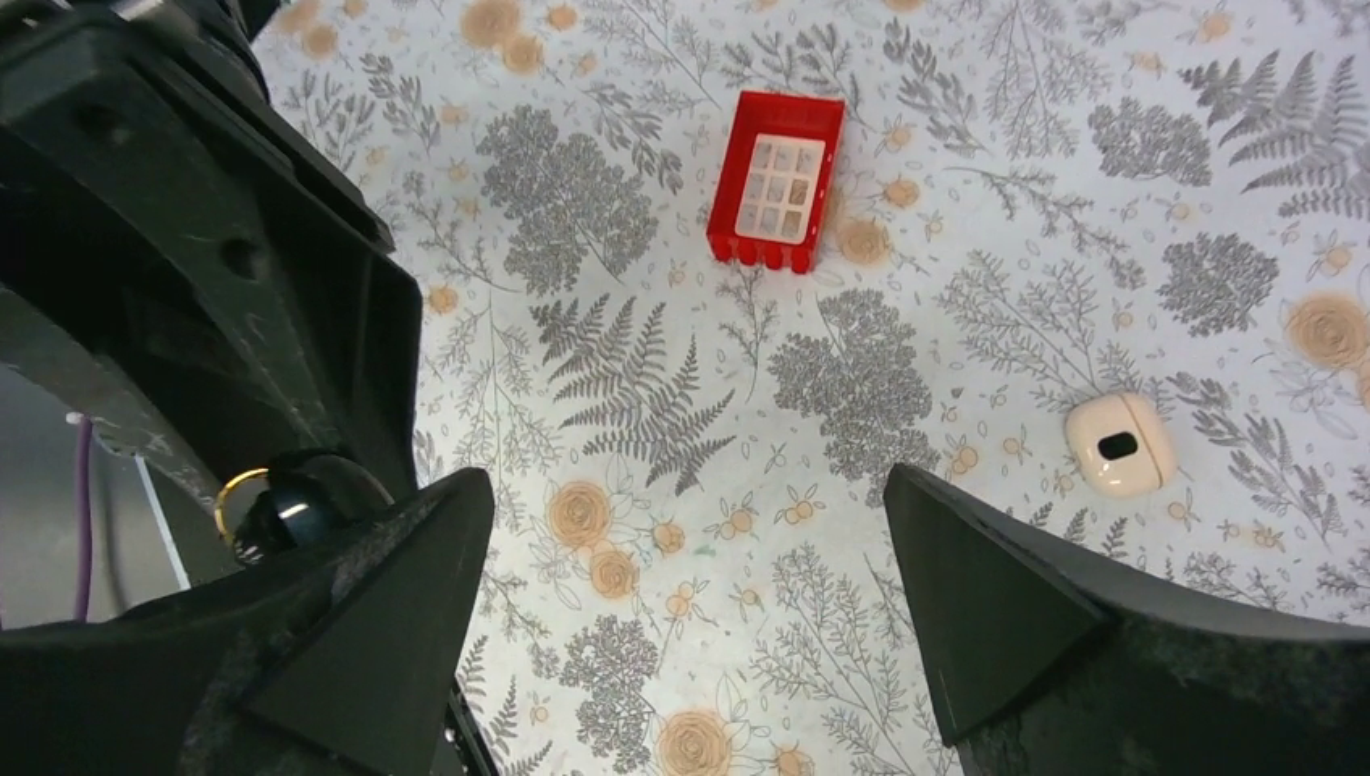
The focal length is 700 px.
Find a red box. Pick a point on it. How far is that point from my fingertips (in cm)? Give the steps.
Where the fingertips would meet: pixel (687, 482), depth ≈ 14.9 cm
Red box: pixel (787, 128), depth ≈ 44.0 cm
Ahead = object depth - fingertip depth = 44.0 - 14.9 = 29.1 cm
Right of the fingertips ≈ 6.1 cm
Down from the fingertips ≈ -18.7 cm
Distance = sqrt(ahead^2 + right^2 + down^2) = sqrt(29.1^2 + 6.1^2 + (-18.7)^2) = 35.1 cm
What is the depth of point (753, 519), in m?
0.405
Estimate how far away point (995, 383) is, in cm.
39.6
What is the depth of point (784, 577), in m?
0.396
